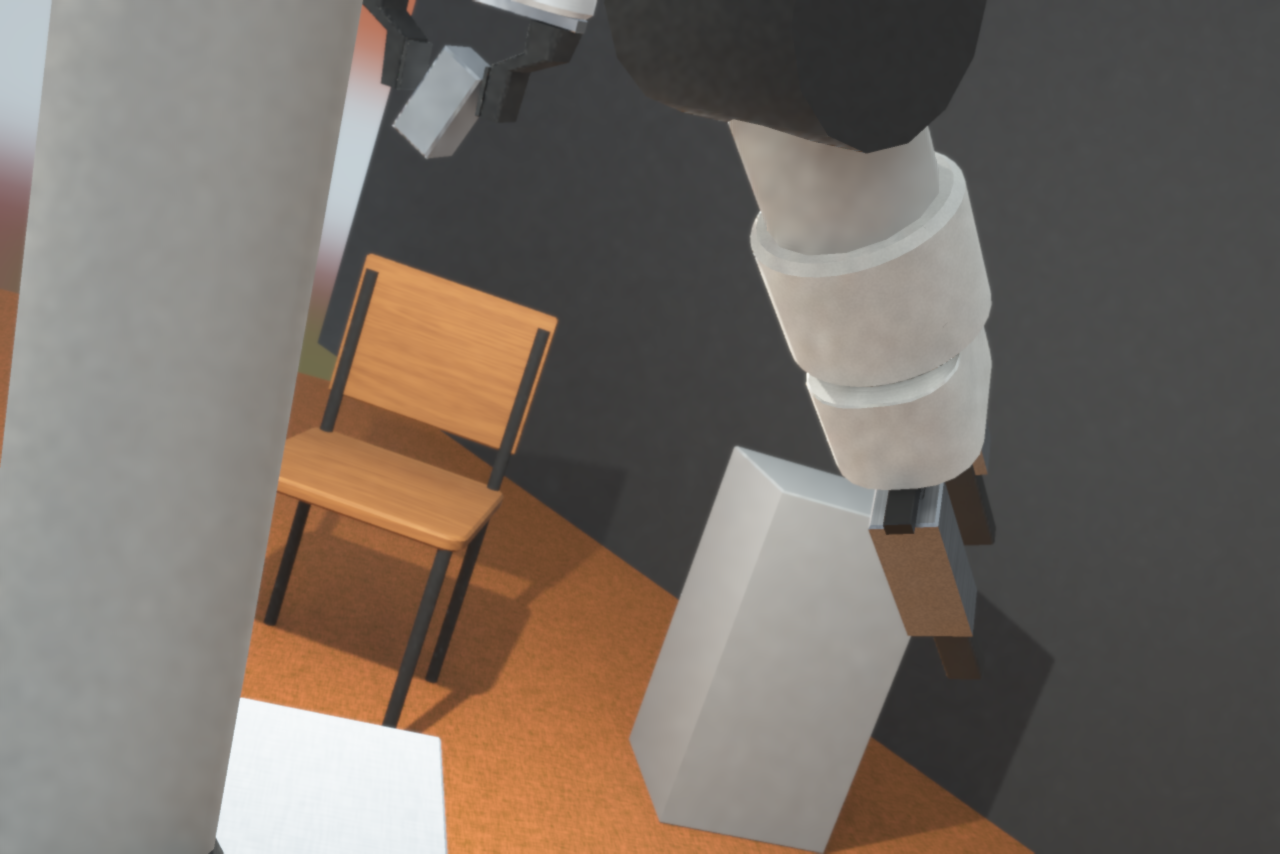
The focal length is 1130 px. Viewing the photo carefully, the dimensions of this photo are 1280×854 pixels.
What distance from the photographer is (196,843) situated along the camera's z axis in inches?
10.53

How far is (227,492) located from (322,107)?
8.2cm

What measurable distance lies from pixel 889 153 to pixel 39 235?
0.223 m

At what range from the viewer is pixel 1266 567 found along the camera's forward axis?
2.380 metres

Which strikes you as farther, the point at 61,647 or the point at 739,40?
the point at 739,40

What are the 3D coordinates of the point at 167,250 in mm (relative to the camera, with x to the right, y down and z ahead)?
(-90, -33, 214)

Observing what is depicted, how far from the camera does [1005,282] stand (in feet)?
9.510

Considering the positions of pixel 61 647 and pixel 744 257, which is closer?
pixel 61 647

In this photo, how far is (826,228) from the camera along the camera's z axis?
1.121 feet

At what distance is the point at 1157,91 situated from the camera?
2.671 meters

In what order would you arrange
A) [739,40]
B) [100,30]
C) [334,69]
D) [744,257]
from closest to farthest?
1. [100,30]
2. [334,69]
3. [739,40]
4. [744,257]

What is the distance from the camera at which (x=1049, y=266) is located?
9.239 feet

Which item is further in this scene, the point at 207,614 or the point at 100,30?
the point at 207,614

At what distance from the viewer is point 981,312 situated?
0.370 metres

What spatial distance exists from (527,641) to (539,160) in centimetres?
222.0

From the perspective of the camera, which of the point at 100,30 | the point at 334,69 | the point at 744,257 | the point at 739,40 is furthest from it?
the point at 744,257

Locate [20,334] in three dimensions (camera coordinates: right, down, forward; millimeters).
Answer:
(-124, -19, 226)

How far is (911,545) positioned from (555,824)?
1.857 m

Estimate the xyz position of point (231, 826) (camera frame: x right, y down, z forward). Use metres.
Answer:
(-0.192, 0.187, 0.529)

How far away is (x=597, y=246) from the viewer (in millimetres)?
4101

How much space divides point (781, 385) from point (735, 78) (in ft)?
10.238

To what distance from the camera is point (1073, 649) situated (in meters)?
2.657

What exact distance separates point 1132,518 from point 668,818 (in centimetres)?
126.9
